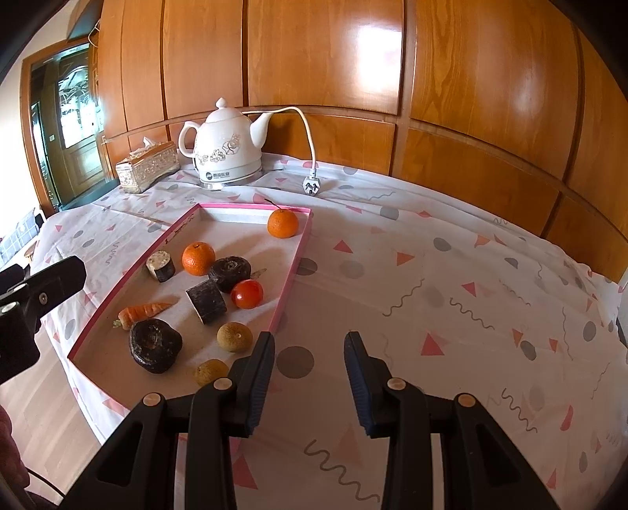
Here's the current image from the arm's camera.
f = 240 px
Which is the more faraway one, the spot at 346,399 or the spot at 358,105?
The spot at 358,105.
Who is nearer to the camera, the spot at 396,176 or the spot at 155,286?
The spot at 155,286.
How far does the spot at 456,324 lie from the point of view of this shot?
Roughly 0.227 meters.
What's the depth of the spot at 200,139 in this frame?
Roughly 0.412 meters.
